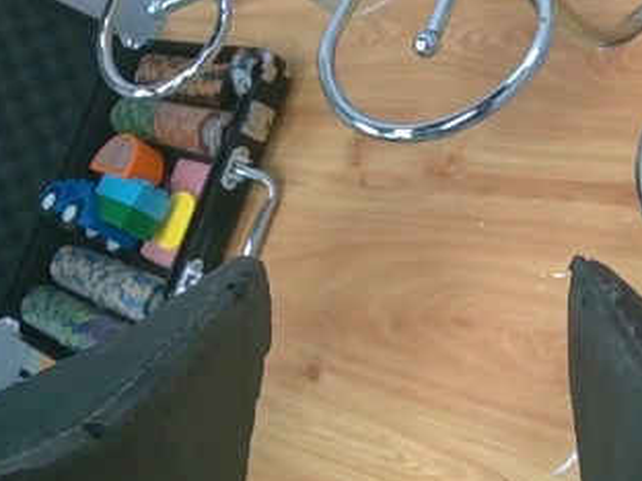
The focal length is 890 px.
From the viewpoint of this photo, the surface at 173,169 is 78.1 cm away.
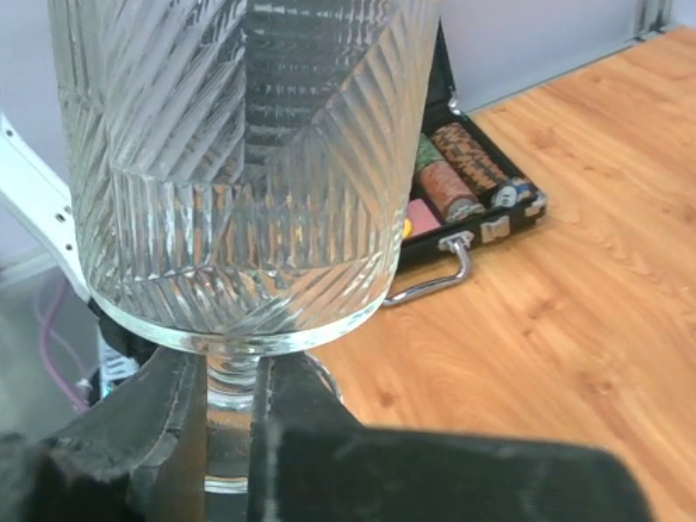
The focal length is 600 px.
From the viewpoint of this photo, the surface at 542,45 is 90.2 cm away.
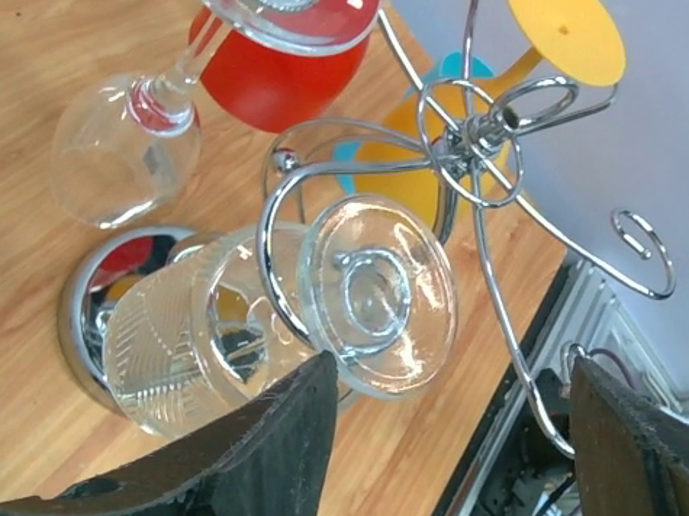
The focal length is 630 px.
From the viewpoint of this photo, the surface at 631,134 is 71.6 cm away.
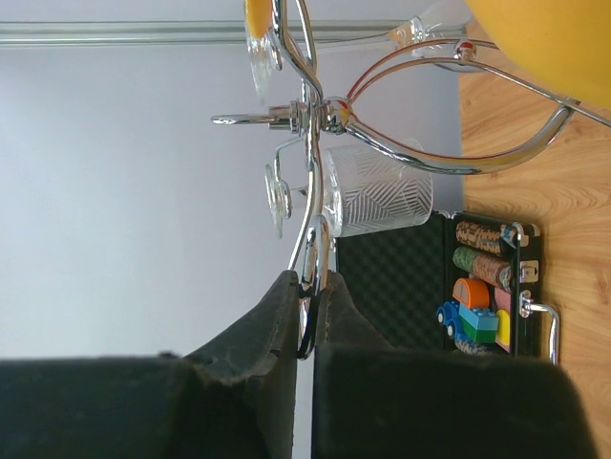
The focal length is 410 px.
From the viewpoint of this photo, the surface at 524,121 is 54.1 cm away.
